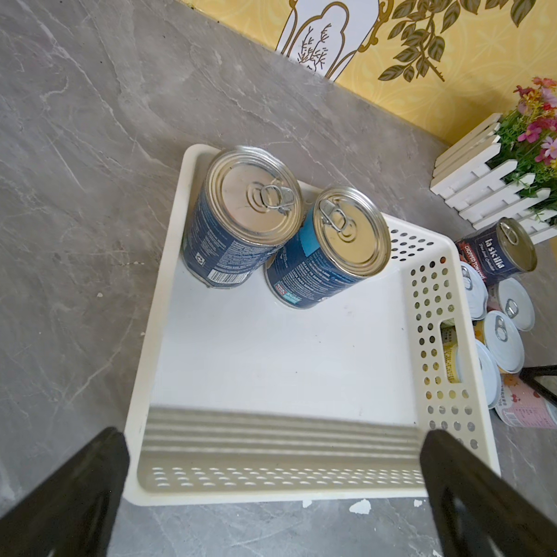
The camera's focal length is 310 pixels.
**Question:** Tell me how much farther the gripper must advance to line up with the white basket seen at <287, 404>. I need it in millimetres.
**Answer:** The approach-axis offset between the TCP and the white basket seen at <287, 404> is 164 millimetres.

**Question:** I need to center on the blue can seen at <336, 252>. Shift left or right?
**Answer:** With the gripper as reference, the blue can seen at <336, 252> sits to the right.

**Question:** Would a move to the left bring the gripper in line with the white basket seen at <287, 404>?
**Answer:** No.

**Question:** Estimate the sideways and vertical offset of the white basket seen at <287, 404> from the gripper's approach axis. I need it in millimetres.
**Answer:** To line the gripper up with the white basket seen at <287, 404> in its own frame, it should move 19 millimetres to the right and 171 millimetres down.

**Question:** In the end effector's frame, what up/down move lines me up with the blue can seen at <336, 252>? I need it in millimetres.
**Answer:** For the arm to point straight at the blue can seen at <336, 252>, its up/down shift in the gripper frame is 21 millimetres down.

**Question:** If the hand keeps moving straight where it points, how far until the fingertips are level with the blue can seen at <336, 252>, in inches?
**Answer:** Depth-wise, along the approach, the blue can seen at <336, 252> lies in front of the fingers by 7.3 inches.

